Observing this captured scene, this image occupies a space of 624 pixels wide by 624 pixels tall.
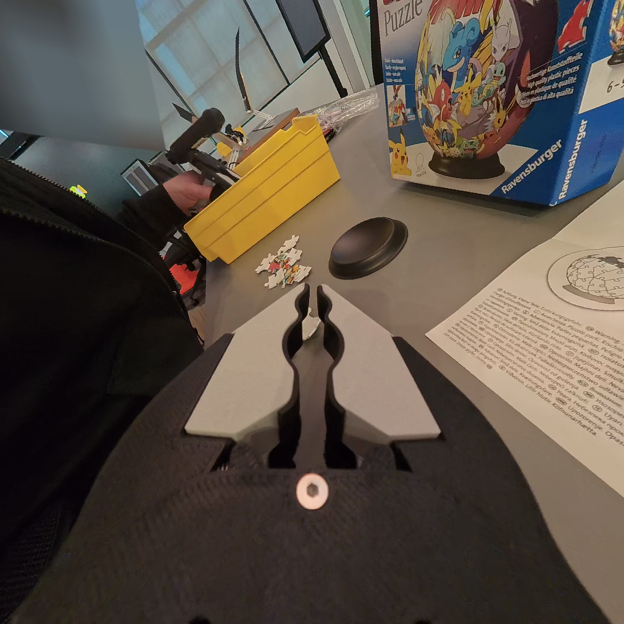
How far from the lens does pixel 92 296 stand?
0.23 metres

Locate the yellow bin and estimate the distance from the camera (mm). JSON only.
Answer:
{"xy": [270, 189], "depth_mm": 444}

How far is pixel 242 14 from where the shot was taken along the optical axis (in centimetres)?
365.3

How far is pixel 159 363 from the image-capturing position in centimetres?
27.3

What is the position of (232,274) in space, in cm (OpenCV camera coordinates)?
(-14.2, -6.8, 46.7)

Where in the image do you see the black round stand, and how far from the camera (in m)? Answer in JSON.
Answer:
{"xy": [368, 246], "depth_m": 0.265}

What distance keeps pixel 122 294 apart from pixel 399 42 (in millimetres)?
347

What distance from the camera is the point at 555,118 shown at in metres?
0.15

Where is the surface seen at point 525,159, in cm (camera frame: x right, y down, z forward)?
(14.4, -10.3, 17.6)

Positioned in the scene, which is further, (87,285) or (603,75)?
(87,285)

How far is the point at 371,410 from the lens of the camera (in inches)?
2.72

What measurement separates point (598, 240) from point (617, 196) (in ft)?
0.13

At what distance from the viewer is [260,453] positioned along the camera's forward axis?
71 mm

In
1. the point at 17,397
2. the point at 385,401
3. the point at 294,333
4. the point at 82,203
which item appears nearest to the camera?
the point at 385,401

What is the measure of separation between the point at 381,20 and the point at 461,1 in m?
0.10

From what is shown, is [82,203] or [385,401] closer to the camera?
[385,401]

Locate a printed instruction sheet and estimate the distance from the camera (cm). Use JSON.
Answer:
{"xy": [540, 354], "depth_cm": 13.7}

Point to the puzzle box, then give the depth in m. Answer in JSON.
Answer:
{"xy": [489, 94], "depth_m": 0.181}

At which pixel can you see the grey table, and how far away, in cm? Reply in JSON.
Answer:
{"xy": [439, 236], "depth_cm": 23.6}

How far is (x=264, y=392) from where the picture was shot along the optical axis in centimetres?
7.4

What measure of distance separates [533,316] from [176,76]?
5.52m

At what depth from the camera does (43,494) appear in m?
0.18
